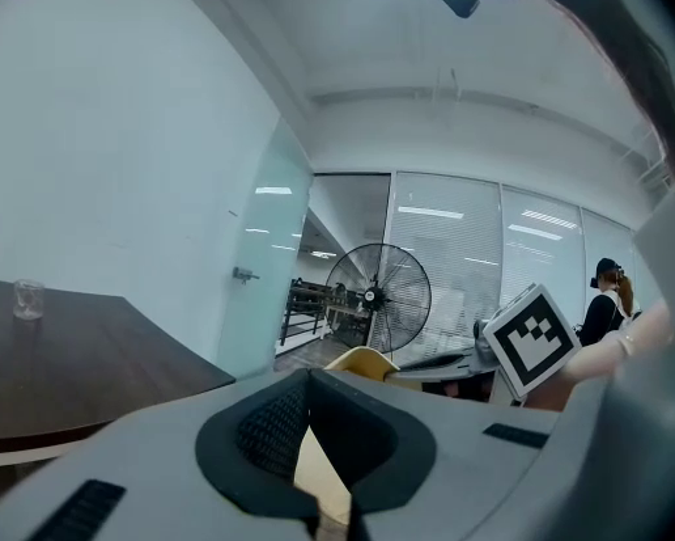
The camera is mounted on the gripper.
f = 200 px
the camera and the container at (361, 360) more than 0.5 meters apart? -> no
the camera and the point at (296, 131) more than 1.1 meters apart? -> yes
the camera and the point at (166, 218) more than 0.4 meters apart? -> yes
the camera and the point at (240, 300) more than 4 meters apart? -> no
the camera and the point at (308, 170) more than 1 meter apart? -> yes
